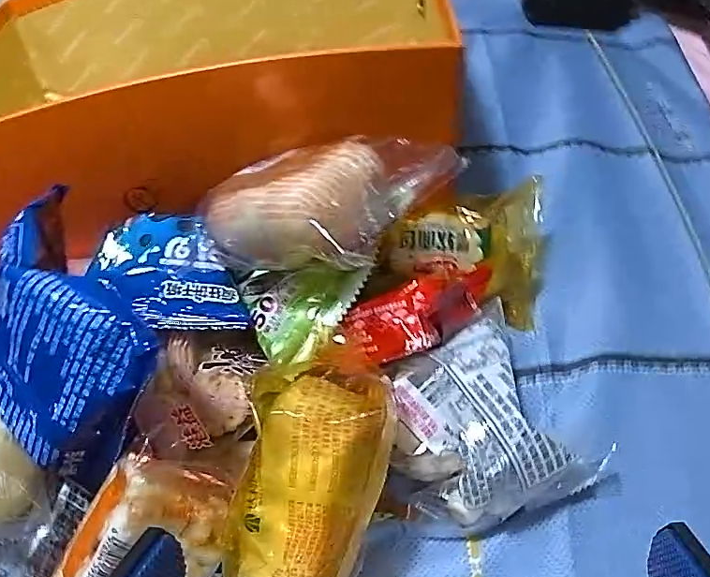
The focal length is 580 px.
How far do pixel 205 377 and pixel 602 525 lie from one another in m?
0.18

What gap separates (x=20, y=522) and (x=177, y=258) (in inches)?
5.16

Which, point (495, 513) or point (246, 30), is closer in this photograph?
point (495, 513)

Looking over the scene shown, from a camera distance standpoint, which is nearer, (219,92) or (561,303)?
(219,92)

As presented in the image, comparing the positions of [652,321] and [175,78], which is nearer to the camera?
[175,78]

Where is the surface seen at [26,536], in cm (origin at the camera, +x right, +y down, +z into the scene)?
(-14.1, 9.7, 19.7)

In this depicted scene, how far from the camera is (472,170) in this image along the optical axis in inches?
13.70

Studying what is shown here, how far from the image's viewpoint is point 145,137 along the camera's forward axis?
0.26m

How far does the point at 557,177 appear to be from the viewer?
13.52 inches

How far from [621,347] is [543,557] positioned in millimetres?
114

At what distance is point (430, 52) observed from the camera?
0.23 metres

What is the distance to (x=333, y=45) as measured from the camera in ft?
1.48

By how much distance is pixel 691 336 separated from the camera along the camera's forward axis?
10.45 inches

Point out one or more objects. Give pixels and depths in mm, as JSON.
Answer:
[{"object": "blue packet", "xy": [62, 358], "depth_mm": 174}, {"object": "orange box", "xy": [193, 124], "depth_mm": 256}, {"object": "yellow packet", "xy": [305, 489], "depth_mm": 163}, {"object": "bread roll", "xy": [305, 199], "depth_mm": 189}]

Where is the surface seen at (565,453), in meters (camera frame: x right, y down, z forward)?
(0.075, 0.058, 0.189)

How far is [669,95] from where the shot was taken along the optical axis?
404mm

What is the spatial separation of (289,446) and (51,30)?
43.3 cm

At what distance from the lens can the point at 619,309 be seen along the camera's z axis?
27.9 cm
